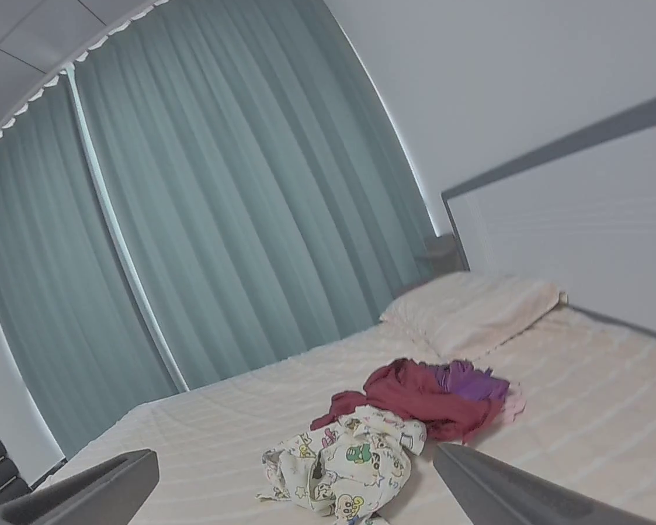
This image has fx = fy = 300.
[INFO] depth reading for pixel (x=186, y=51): 1.63 m
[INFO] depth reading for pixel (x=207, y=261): 1.69 m
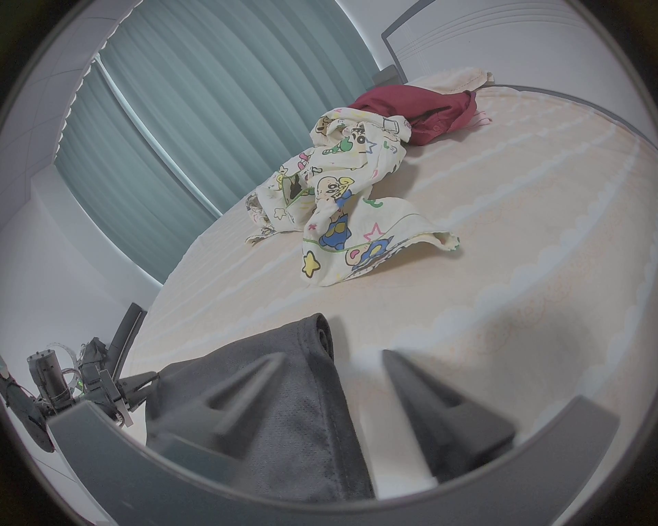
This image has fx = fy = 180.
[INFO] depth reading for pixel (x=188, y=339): 0.25 m
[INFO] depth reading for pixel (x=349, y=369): 0.10 m
